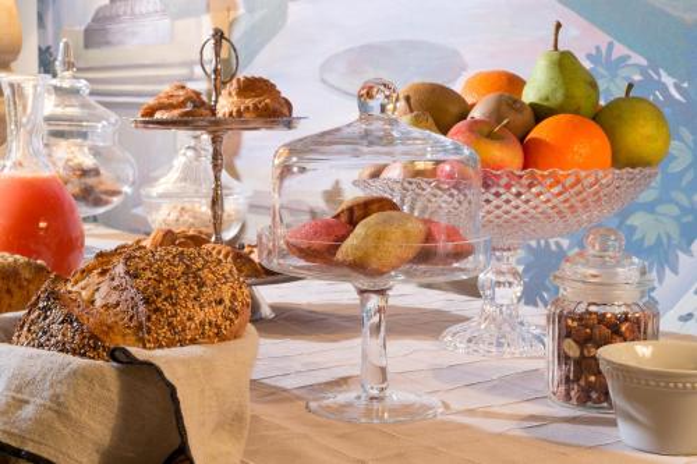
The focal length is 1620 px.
Is the distance from the camera to the glass jar with lid at (595, 316) greater than the distance to the fruit arrangement at (538, 119)?
[A] Yes [B] No

B

what depth is the spot at pixel (657, 385) at
[A] 4.05 m [B] 2.25 m [C] 1.25 m [D] 7.29 m

C

Is the spot at pixel (375, 386) in excess of 0.7 m from the lens?
[A] Yes [B] No

A

Distance, the spot at pixel (499, 386) to the seeded bread roll at (138, 304)?
[A] 0.61 m [B] 0.37 m

B

The seeded bread roll at (138, 304) vs the spot at pixel (548, 68), which is nearer the lens?
[A] the seeded bread roll at (138, 304) [B] the spot at pixel (548, 68)

A

From the camera, how far is the spot at pixel (499, 386)?
[A] 1.48 m [B] 6.72 m [C] 2.45 m [D] 4.06 m

A

